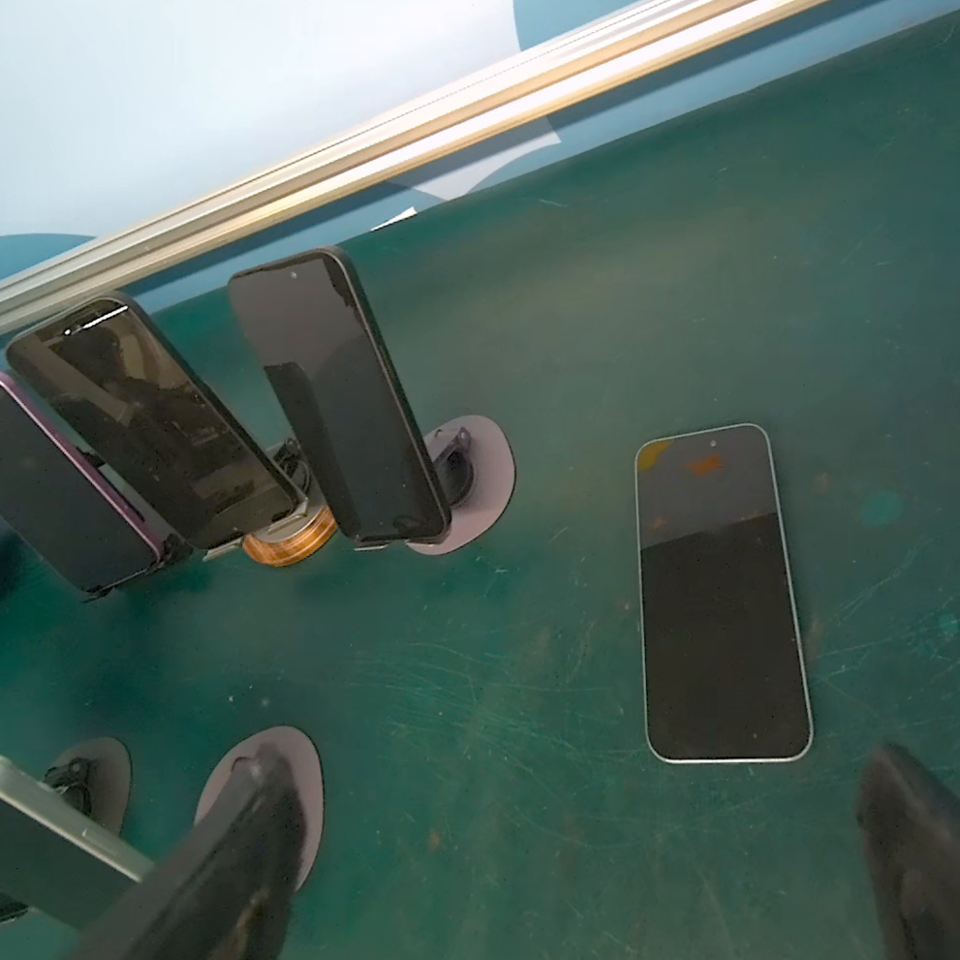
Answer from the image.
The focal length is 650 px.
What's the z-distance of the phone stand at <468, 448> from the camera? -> approx. 0.410 m
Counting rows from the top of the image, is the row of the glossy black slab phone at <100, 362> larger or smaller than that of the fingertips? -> smaller
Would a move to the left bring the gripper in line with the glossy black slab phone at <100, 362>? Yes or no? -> yes
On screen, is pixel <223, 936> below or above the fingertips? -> below
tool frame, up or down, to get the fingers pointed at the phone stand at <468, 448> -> down
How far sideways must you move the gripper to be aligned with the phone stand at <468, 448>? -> left 0.058 m
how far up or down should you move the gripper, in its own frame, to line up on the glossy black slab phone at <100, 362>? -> down 0.041 m
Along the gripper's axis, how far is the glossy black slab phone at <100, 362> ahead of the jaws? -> approx. 0.250 m
